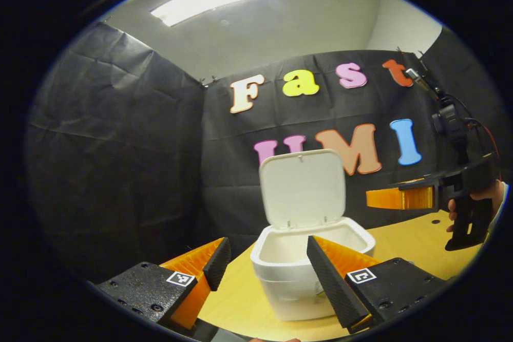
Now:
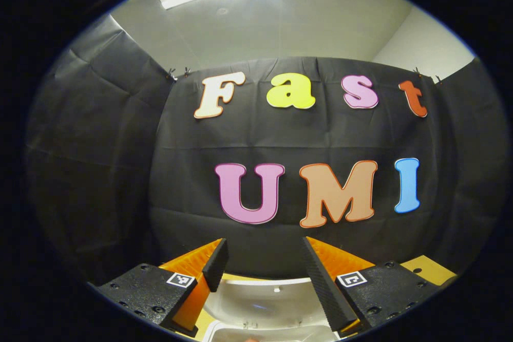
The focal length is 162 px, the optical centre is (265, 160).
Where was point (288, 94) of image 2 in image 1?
[298, 85]
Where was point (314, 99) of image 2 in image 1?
[317, 86]
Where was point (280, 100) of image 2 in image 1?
[293, 91]
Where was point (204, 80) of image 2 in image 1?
[231, 84]
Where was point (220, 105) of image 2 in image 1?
[249, 101]
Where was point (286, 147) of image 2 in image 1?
[304, 123]
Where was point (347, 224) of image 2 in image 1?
[361, 176]
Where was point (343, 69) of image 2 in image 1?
[335, 60]
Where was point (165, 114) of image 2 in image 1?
[205, 114]
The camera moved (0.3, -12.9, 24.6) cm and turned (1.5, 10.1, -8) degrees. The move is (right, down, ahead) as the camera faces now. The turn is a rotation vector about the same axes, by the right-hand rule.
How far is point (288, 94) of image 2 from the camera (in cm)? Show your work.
Same point in image 1: (298, 85)
Lens distortion: too large to triangulate
Depth: about 70.7 cm
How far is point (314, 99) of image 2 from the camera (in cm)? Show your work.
Same point in image 1: (317, 86)
Lens distortion: too large to triangulate
Depth: about 68.8 cm
